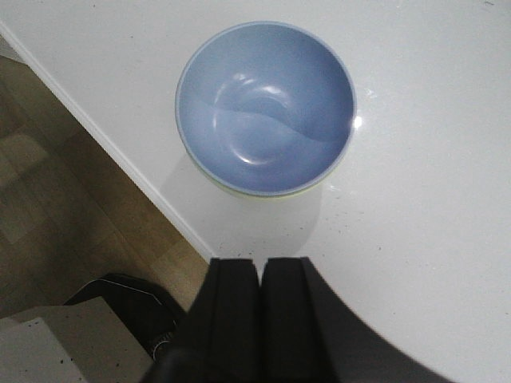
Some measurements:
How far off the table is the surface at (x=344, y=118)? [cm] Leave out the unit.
5.9
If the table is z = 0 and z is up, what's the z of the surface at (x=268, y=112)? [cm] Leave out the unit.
2.0
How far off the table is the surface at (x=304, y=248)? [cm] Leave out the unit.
0.0
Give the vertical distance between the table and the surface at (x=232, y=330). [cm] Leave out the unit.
23.6
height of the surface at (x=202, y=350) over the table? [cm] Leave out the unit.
24.0
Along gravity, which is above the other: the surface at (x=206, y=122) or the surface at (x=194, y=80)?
surface at (x=194, y=80)
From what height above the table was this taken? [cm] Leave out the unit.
32.5
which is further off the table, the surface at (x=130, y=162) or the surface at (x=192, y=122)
surface at (x=192, y=122)
